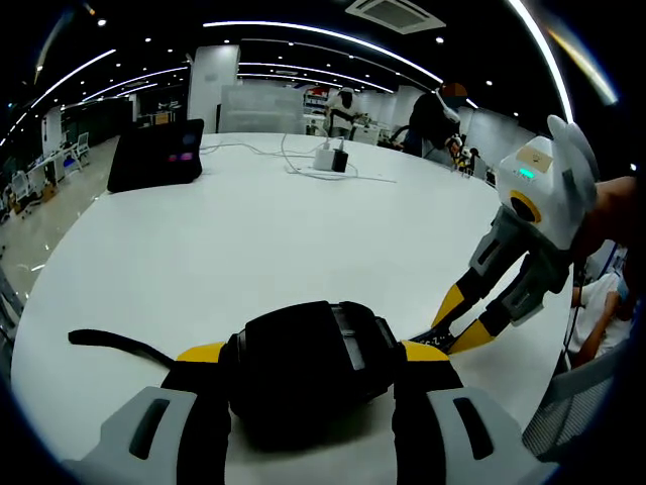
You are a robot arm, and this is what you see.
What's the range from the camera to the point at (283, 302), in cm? approx. 19cm
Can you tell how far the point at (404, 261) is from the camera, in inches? approx. 11in
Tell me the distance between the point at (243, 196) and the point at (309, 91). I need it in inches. approx. 259in
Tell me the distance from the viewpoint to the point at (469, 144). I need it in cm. approx. 456cm
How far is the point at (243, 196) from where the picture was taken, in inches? approx. 13in
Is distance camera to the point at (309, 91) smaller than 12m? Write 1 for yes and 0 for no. 1
